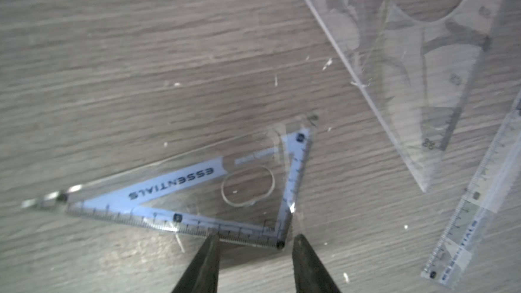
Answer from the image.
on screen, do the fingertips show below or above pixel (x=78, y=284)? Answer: above
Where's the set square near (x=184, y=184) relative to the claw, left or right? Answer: left
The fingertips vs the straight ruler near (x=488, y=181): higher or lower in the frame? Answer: lower
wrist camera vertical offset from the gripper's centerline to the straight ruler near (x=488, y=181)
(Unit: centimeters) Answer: up: 1.4
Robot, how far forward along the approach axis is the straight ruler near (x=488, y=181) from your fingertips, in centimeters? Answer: 2.6
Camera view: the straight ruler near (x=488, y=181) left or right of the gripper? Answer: right
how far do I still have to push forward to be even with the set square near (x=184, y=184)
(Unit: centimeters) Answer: 0.9
